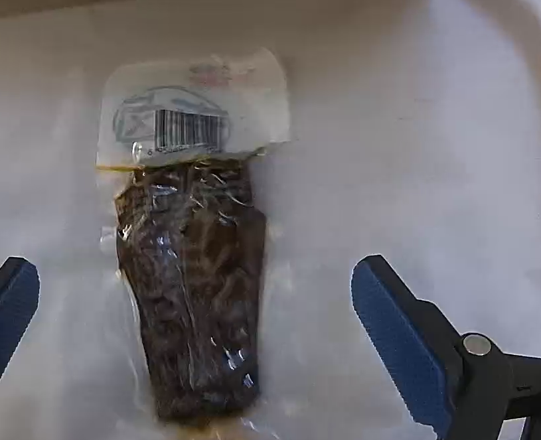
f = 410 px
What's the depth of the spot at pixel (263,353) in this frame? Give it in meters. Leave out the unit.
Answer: 0.138
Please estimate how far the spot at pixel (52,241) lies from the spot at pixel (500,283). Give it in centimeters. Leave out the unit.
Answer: 17.0
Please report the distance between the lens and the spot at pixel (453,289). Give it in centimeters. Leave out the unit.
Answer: 13.7
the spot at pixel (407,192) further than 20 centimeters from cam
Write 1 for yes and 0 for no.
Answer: 0
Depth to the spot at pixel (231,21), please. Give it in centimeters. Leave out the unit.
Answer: 14.3
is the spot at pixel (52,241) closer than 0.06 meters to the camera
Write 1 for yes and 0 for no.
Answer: 0
